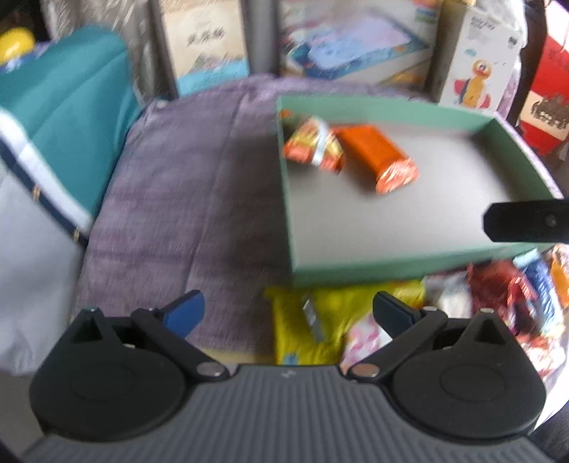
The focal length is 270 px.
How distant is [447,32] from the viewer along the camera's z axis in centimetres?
31.9

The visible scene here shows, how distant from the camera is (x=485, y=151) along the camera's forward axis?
1.120 ft

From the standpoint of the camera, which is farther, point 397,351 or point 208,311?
point 208,311

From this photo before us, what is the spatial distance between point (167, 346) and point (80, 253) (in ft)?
1.053

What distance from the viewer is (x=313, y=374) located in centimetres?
6.1

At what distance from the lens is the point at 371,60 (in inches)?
16.40

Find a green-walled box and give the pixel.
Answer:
[288, 199]

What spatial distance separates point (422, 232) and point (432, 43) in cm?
40.6

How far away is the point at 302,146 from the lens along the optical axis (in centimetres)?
25.9

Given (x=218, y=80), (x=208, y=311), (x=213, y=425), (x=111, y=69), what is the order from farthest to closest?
(x=218, y=80)
(x=111, y=69)
(x=208, y=311)
(x=213, y=425)

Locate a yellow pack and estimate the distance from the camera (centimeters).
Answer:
[313, 317], 19.1 centimeters

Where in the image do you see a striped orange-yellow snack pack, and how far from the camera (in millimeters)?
[315,146], 262 millimeters

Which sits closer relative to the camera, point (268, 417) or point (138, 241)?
point (268, 417)

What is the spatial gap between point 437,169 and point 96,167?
486 mm

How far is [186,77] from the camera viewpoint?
0.392m

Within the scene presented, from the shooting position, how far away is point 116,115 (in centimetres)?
35.5

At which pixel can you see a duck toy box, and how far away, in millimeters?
(477, 61), 316 millimeters

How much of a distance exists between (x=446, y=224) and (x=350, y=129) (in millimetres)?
166

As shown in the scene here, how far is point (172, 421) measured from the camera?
0.041 metres

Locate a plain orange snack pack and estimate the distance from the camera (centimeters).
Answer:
[381,159], 28.4 centimeters

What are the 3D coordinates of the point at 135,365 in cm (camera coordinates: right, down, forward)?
(-4.0, 3.6, 5.5)

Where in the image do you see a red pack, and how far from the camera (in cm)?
(498, 289), 17.4 cm

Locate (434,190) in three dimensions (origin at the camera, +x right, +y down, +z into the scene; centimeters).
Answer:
(18.0, -4.9, 28.9)
